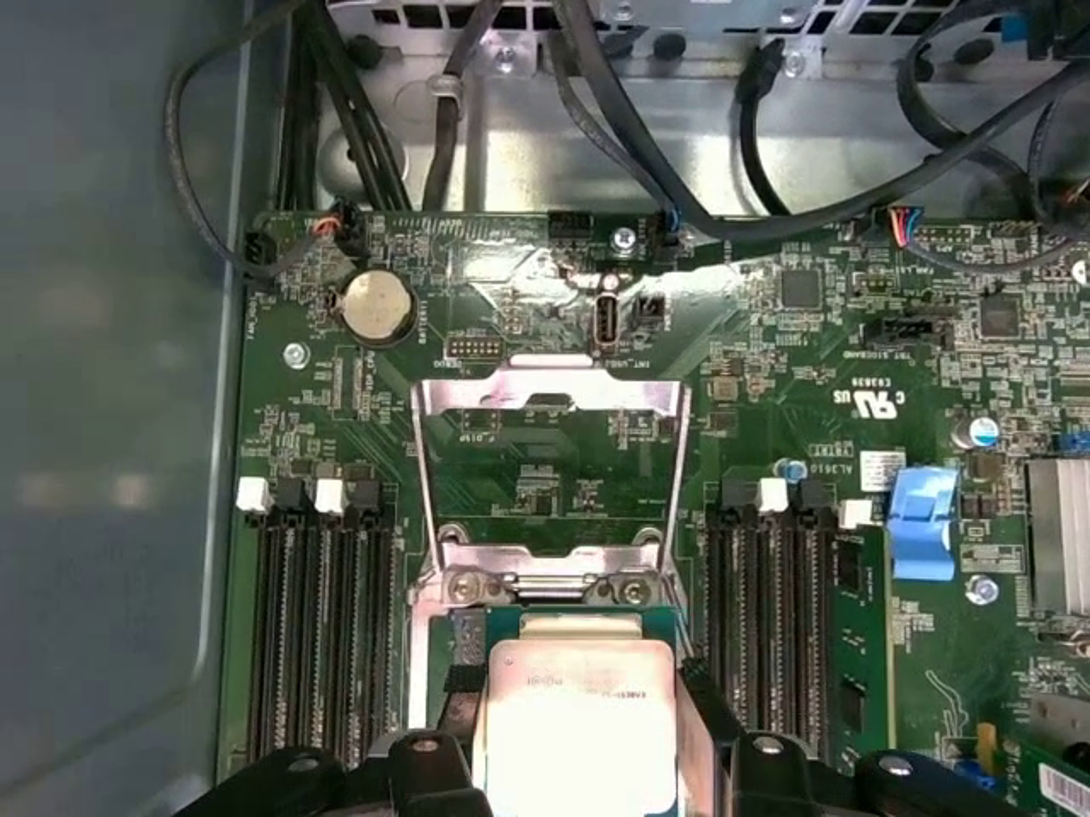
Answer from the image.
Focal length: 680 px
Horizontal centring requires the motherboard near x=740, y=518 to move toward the left.
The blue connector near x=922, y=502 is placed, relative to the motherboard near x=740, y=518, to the right in this shot.
